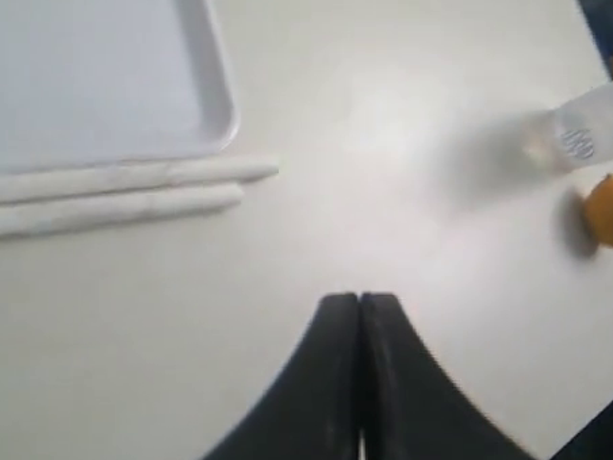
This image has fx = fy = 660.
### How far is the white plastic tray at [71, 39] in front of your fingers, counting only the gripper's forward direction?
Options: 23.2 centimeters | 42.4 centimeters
23.2 centimeters

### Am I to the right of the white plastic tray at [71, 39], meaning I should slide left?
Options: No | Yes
Yes

